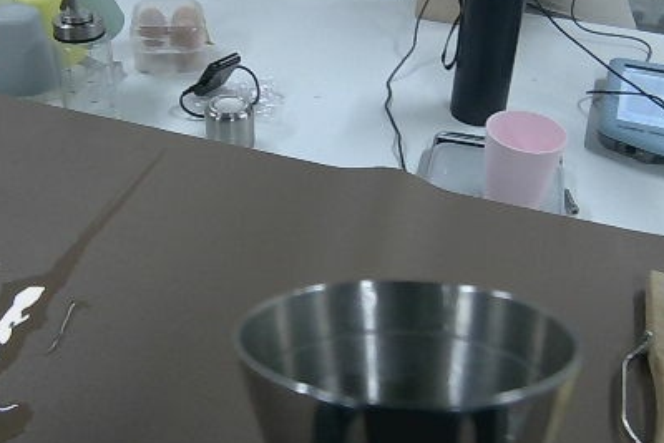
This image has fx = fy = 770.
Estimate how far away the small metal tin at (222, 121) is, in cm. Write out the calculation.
Physical size ≈ 5.2 cm
Endpoints: (206, 121), (253, 121)
Size in the image = 253 − 206 = 47 px
Distance from the camera = focal length × physical size / size in the image = 770 × 5.2 / 47 = 85.2 cm
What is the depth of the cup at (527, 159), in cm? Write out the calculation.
Physical size ≈ 6.6 cm
Endpoints: (485, 150), (556, 165)
Size in the image = √((556 − 485)² + (165 − 150)²) = 73 px
Distance from the camera = focal length × physical size / size in the image = 770 × 6.6 / 73 = 69.6 cm
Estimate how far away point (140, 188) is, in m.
0.659
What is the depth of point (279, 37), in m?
1.159
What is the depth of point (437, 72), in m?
1.083
